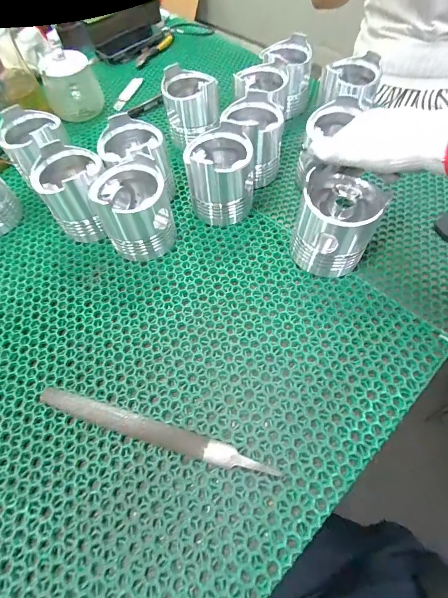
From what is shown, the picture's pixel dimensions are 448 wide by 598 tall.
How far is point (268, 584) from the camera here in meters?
0.24

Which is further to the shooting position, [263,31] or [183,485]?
[263,31]

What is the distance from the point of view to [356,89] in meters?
0.47

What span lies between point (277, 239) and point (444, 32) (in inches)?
23.62

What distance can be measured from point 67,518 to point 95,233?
331 mm

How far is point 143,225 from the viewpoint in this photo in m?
0.39

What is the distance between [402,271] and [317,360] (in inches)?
6.45

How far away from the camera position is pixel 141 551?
259 millimetres

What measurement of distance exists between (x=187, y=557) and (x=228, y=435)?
9.5 centimetres

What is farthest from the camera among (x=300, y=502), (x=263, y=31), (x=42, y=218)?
(x=263, y=31)

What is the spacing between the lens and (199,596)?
24.3 cm

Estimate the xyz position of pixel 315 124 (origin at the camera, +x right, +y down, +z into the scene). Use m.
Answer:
(0.117, -0.223, 0.410)

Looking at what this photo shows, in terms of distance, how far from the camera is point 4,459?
11.79 inches

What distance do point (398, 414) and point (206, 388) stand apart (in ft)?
0.60

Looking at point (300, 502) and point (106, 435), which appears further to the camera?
point (106, 435)

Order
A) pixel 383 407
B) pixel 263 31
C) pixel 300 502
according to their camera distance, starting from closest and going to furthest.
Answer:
pixel 300 502, pixel 383 407, pixel 263 31

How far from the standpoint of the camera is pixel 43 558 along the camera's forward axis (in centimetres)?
26.0

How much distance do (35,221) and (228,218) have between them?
0.902ft

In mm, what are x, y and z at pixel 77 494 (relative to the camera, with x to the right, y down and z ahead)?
(-128, 171, 281)

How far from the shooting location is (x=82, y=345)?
356 millimetres

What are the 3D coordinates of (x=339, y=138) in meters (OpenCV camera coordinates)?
(0.122, -0.170, 0.341)

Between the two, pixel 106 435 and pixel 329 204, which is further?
pixel 329 204

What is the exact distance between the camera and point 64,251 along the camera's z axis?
0.43m
